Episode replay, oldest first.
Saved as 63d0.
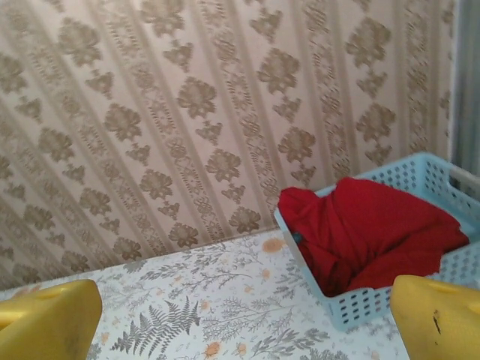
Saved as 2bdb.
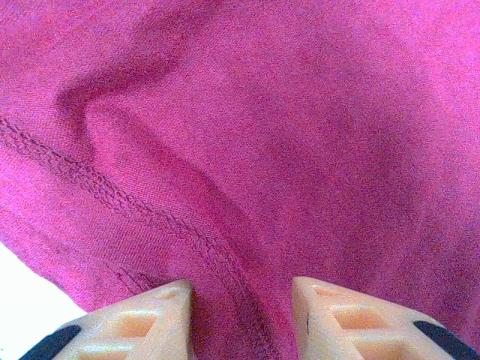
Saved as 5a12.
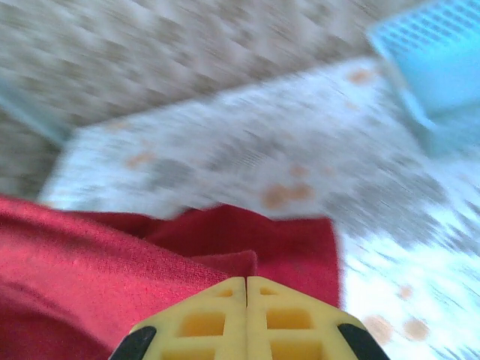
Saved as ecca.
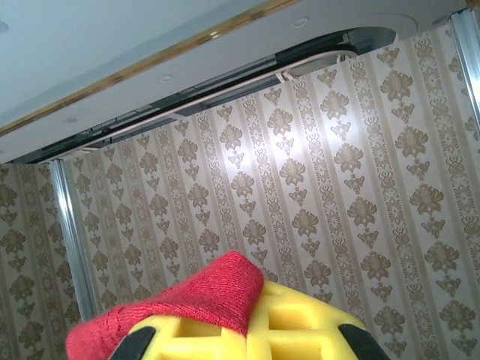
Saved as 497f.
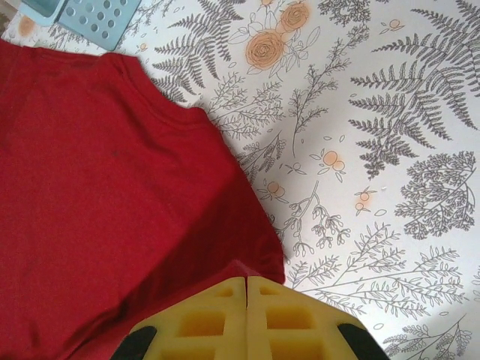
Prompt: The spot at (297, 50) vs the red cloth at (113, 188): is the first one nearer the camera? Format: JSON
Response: {"result": true}

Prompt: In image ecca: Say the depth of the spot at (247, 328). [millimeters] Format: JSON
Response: {"result_mm": 63}

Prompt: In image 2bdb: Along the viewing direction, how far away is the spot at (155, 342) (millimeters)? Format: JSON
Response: {"result_mm": 58}

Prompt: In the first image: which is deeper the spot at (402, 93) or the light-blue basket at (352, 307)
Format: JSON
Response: {"result": "spot at (402, 93)"}

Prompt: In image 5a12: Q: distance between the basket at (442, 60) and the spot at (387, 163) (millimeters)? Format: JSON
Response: {"result_mm": 202}

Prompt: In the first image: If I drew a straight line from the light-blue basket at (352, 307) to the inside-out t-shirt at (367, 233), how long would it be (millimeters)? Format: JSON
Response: {"result_mm": 100}

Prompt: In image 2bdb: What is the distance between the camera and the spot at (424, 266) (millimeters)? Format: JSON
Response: {"result_mm": 128}

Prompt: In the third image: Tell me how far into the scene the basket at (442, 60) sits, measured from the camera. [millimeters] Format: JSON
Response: {"result_mm": 454}

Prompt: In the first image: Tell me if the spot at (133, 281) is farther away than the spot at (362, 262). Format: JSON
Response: {"result": true}

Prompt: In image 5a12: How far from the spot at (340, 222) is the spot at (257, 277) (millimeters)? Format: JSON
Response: {"result_mm": 337}

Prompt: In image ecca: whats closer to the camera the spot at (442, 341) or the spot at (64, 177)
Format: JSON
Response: {"result": "spot at (442, 341)"}

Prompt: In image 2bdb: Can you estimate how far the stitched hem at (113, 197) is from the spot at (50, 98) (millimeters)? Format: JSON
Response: {"result_mm": 35}

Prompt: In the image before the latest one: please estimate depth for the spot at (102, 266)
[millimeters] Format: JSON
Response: {"result_mm": 986}

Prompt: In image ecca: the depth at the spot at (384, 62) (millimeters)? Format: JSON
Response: {"result_mm": 676}

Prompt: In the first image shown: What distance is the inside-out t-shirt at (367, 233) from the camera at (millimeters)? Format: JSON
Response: {"result_mm": 400}

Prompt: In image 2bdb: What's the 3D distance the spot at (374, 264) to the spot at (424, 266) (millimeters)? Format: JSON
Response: {"result_mm": 26}

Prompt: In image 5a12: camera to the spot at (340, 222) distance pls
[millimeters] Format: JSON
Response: {"result_mm": 398}

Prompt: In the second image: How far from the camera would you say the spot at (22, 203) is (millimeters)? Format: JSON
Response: {"result_mm": 87}

